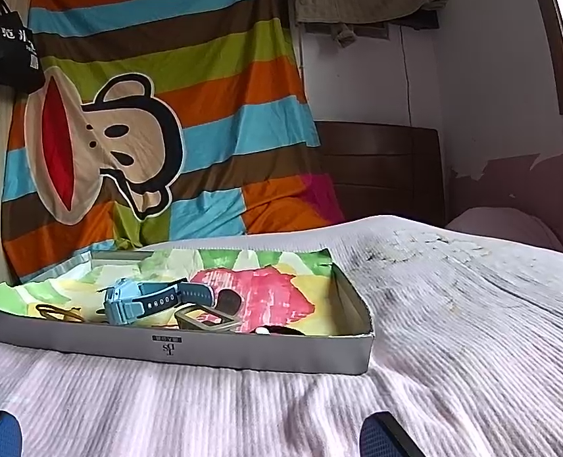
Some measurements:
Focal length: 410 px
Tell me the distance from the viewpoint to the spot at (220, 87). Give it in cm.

170.4 centimetres, roughly.

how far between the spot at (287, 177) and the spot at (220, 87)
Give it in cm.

Around 50.9 centimetres.

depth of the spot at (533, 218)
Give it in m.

It's roughly 1.193 metres from the lens.

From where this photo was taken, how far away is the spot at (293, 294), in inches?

The camera is 19.0 inches from the spot at (293, 294).

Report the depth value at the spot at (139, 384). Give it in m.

Looks like 0.269 metres.

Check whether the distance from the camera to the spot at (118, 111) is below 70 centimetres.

no

